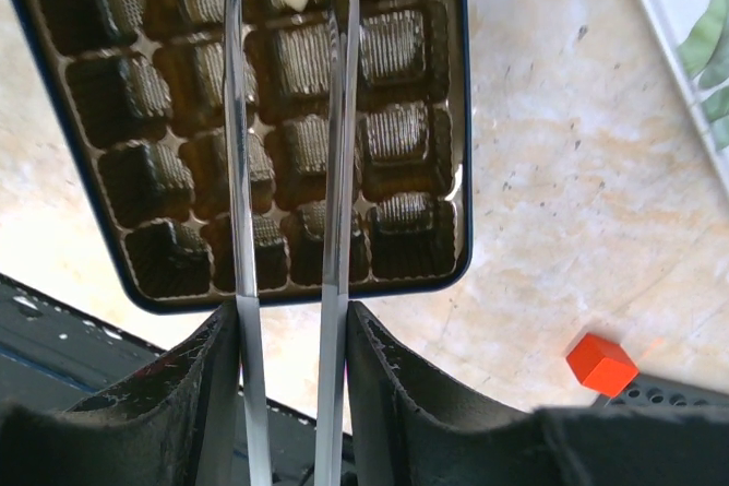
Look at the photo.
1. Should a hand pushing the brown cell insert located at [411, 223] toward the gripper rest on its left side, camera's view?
no
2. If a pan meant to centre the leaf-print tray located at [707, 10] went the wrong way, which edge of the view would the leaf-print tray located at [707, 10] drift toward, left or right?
right
